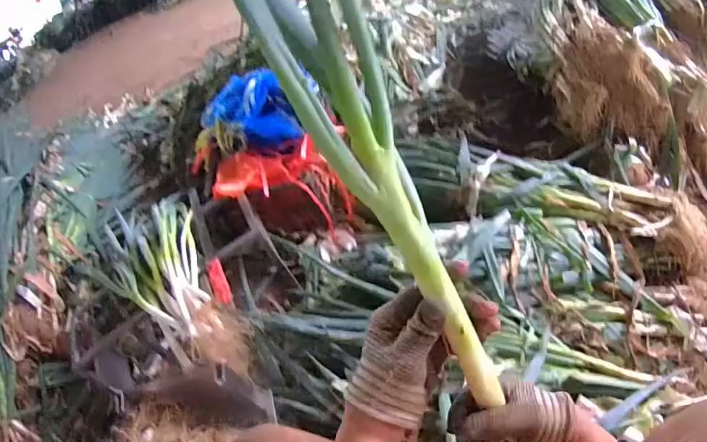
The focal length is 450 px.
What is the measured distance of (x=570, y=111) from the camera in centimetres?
132.2

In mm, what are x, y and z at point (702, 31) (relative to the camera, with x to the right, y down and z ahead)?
(1253, -789, 1202)

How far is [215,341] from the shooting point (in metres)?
0.841

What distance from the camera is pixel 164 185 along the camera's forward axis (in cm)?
170.1

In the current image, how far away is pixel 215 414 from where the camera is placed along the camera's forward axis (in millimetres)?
875

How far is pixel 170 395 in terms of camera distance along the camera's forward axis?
82.3cm

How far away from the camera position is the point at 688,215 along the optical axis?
0.900 meters

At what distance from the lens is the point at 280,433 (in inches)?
22.58

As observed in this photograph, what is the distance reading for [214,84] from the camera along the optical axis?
5.672 feet

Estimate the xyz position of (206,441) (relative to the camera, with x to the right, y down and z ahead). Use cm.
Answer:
(-32.5, 43.4, 80.6)

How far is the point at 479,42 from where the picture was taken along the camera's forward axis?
6.587 feet
